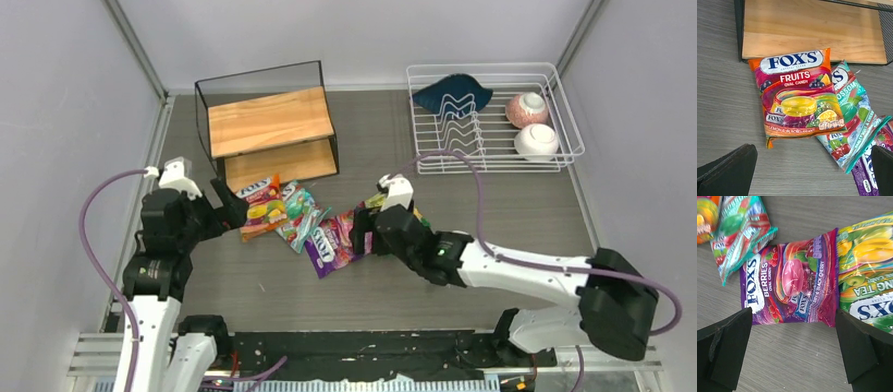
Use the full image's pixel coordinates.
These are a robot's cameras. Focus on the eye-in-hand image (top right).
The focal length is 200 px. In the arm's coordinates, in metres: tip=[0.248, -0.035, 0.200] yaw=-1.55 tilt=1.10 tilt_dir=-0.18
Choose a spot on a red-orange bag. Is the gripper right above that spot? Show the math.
Red-orange bag: pixel (799, 97)
Going straight down, the gripper lands at: (772, 155)
Offset right in the image ≈ 0.029 m
Offset up in the image ≈ 0.083 m
Image right, in the arm's axes = (cos(yaw), sin(yaw)) = (cos(-1.55), sin(-1.55)) = (0.021, -1.000)
Image up, in the arm's axes = (-sin(yaw), cos(yaw)) = (1.000, 0.021)
Move = offset right × image right + offset up × image up = 0.029 × (0.021, -1.000) + 0.083 × (1.000, 0.021) = (0.084, -0.027) m
Goal = tip + move = (0.248, -0.035) + (0.084, -0.027) = (0.332, -0.062) m
Length of the move = √(0.084² + (-0.027)²) = 0.088 m
Lined up (within 0.02 m)? 0.088 ≥ 0.02, so no
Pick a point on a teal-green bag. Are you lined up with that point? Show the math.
Teal-green bag: pixel (850, 120)
Going straight down, the gripper lands at: (772, 155)
Offset right in the image ≈ 0.126 m
Offset up in the image ≈ 0.059 m
Image right, in the arm's axes = (cos(yaw), sin(yaw)) = (cos(-1.55), sin(-1.55)) = (0.021, -1.000)
Image up, in the arm's axes = (-sin(yaw), cos(yaw)) = (1.000, 0.021)
Move = offset right × image right + offset up × image up = 0.126 × (0.021, -1.000) + 0.059 × (1.000, 0.021) = (0.062, -0.125) m
Goal = tip + move = (0.248, -0.035) + (0.062, -0.125) = (0.310, -0.160) m
Length of the move = √(0.062² + (-0.125)²) = 0.140 m
Lined up (within 0.02 m)? 0.140 ≥ 0.02, so no
